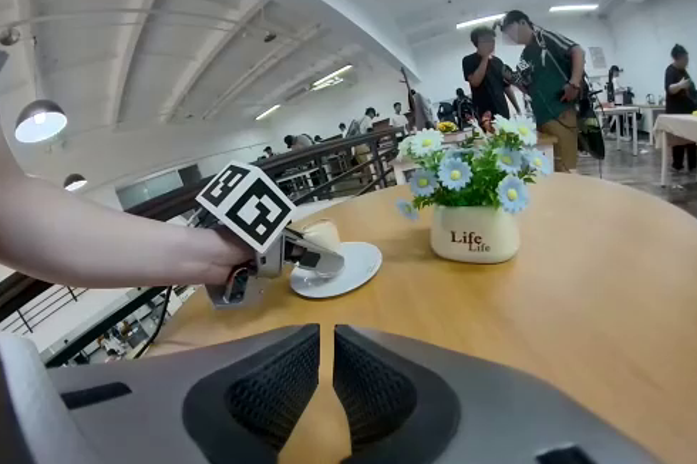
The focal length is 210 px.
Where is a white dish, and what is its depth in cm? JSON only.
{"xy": [362, 256], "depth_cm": 34.8}
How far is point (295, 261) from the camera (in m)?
0.277
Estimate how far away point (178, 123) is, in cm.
524.7
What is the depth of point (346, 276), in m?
0.311
